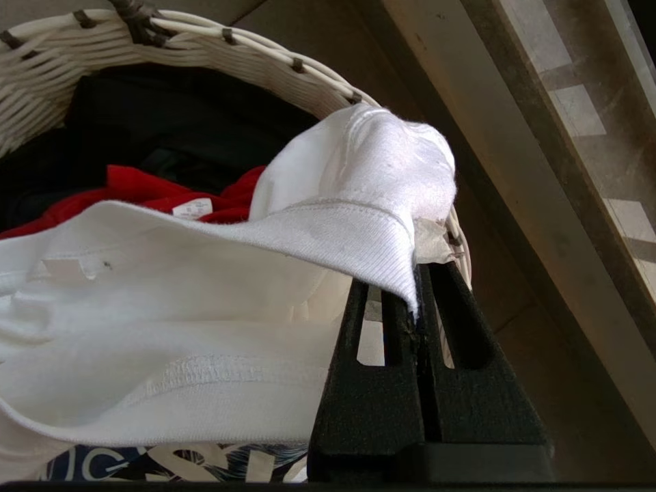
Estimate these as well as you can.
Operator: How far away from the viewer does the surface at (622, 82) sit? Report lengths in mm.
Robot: 367 mm
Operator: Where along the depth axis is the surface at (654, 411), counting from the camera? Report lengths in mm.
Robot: 621 mm
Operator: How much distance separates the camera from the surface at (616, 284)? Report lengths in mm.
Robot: 468 mm
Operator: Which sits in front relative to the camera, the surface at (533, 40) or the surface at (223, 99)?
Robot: the surface at (223, 99)
